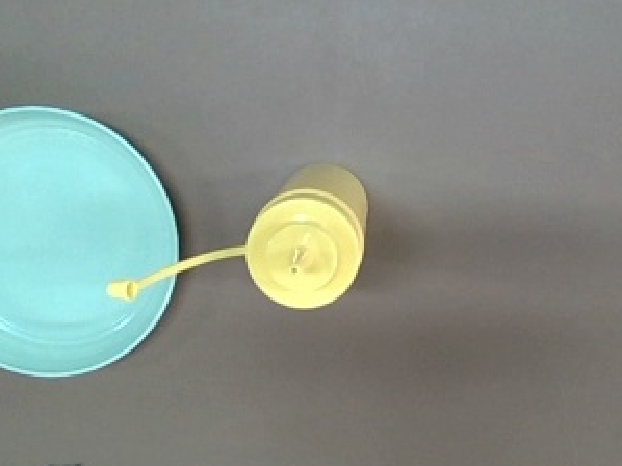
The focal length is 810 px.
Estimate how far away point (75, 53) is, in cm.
58.0
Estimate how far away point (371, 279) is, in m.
0.600
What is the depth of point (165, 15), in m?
0.575
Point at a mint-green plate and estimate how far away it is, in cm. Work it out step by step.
Position in the image: (34, 206)
Endpoints: (42, 109), (42, 375)
Apparent size = 375 − 109 = 266 px
True size ≈ 19.6 cm
Depth = focal length × true size / apparent size = 810 × 19.6 / 266 = 59.7 cm
